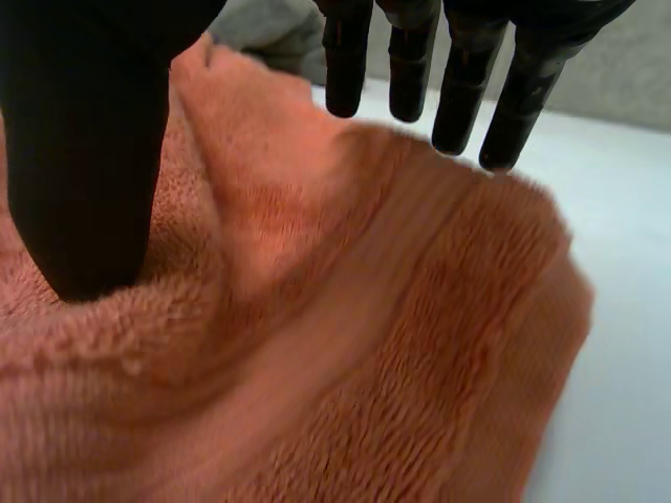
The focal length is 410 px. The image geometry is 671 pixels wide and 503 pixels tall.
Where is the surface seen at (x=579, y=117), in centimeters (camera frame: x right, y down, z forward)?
(29.6, -15.6, 48.9)

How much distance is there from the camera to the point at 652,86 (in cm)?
44.6

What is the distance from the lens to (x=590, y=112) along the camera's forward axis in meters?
0.488

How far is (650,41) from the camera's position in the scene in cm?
43.5

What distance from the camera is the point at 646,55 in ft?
1.445

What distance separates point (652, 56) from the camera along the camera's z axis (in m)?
0.438

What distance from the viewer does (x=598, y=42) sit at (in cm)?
46.1

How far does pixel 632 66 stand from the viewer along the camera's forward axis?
17.73 inches

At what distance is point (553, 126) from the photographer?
1.489 feet

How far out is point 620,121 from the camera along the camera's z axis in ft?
1.555
